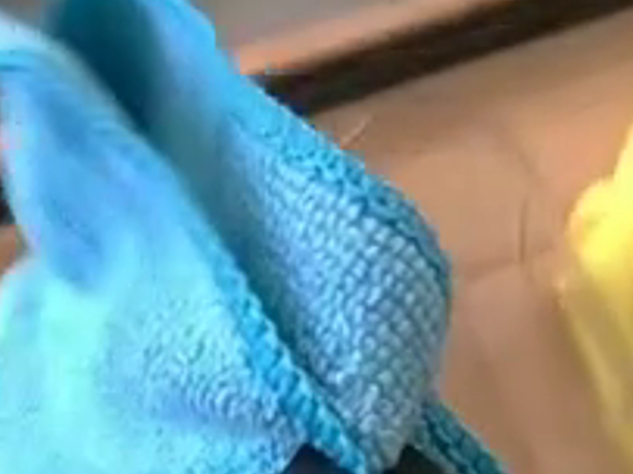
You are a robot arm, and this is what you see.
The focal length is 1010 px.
distance camera point 491,216
A. 45 cm B. 23 cm C. 173 cm D. 88 cm
A
Q: distance between point 469,38 and point 491,216?
A. 37 cm B. 18 cm C. 78 cm D. 9 cm
D
how far between point 344,447 and point 463,335
A. 34 cm B. 21 cm
A
How far does the camera sit from point 463,335?
A. 43 cm B. 22 cm C. 30 cm
A
Between point 325,353 and point 338,1, how far is it?
A. 92 cm B. 148 cm C. 57 cm D. 35 cm
B
How far does point 469,38 lie from the point of view of this shot?
A. 27 cm B. 47 cm
B
